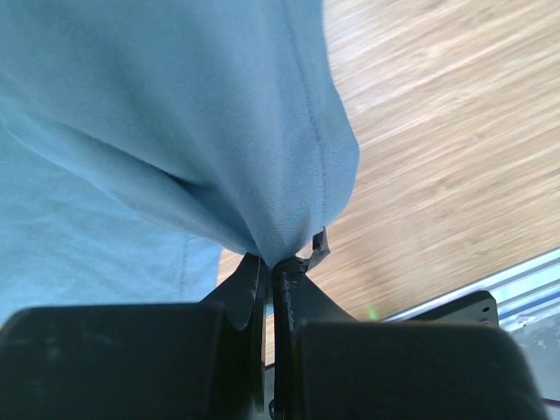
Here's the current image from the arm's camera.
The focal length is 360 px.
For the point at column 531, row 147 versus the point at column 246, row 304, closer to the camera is the point at column 246, row 304.
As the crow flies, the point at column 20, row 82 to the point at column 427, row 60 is 19.8 centimeters.
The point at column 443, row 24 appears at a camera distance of 18.0 centimeters.
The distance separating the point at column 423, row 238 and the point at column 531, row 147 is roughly 9.1 centimeters.
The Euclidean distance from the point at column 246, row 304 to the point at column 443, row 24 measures 17.6 centimeters.
